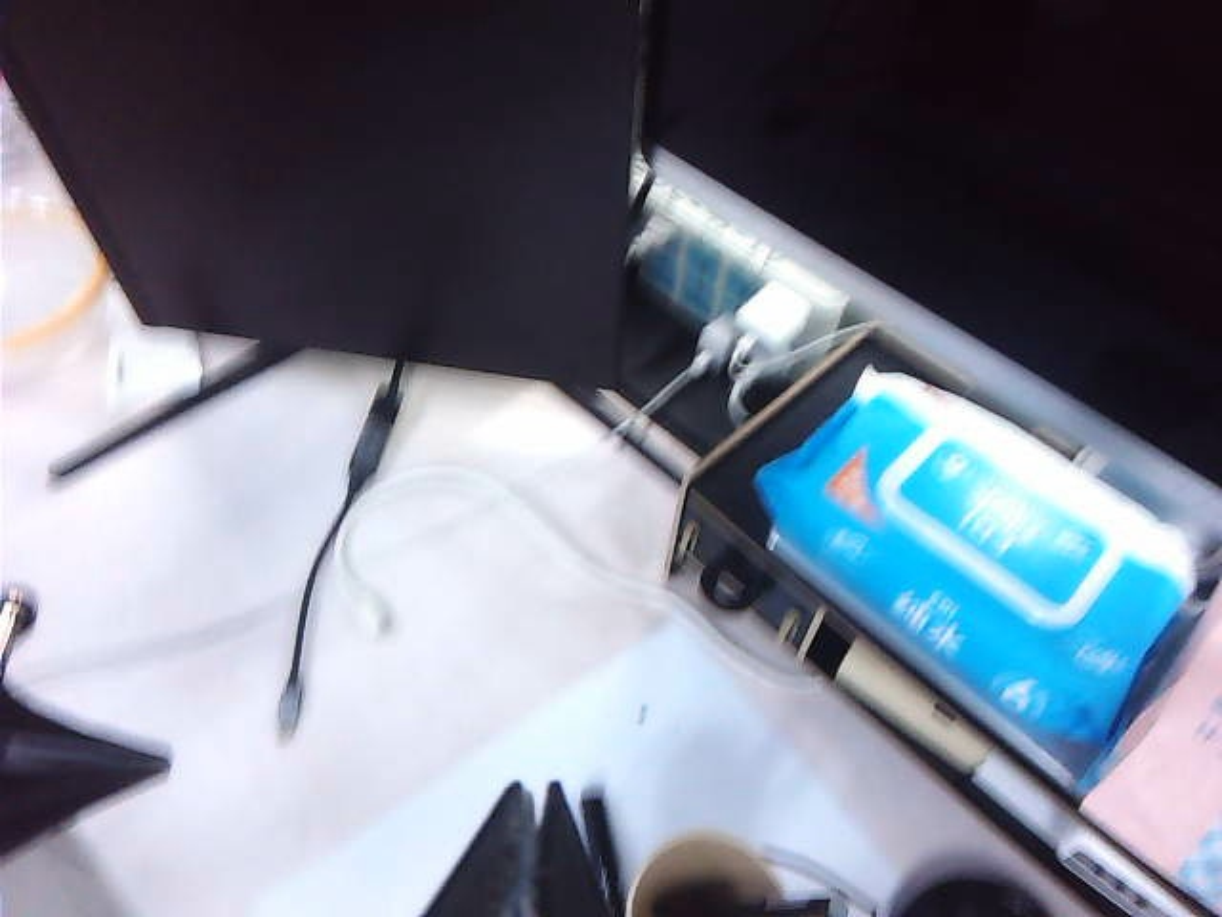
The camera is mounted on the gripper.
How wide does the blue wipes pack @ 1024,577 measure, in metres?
It's about 0.137 metres across.
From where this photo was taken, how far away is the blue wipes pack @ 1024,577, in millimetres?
It's 434 millimetres away.
